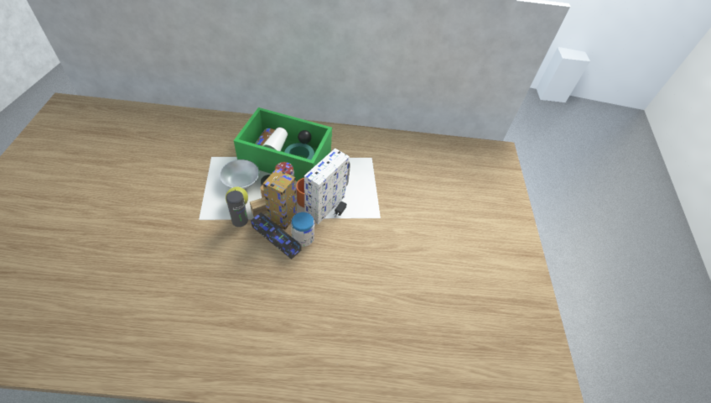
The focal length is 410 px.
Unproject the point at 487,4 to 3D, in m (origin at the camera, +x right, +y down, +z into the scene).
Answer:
(0.463, -0.689, 1.420)

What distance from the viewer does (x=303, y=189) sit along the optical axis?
1448mm

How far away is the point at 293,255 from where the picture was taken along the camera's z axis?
1284mm

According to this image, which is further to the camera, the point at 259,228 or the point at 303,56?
the point at 303,56

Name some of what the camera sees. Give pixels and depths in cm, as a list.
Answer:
- bowl (239, 174): 148.9 cm
- box (280, 198): 123.5 cm
- block (258, 206): 135.0 cm

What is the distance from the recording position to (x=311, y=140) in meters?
1.59

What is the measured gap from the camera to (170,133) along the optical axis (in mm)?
1594

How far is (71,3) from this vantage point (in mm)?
1510

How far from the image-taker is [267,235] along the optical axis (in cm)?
130.3

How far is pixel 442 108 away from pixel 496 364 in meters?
1.07

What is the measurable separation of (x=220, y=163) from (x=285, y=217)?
39.8 centimetres

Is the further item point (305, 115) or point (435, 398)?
point (305, 115)

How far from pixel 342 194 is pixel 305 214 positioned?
199 mm

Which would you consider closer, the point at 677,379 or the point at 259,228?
the point at 259,228

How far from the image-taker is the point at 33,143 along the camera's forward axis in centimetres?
150.0

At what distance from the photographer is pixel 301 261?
1292mm

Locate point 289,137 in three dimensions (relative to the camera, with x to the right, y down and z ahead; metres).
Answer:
(-0.261, -0.255, 1.608)

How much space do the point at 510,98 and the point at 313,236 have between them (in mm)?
1039
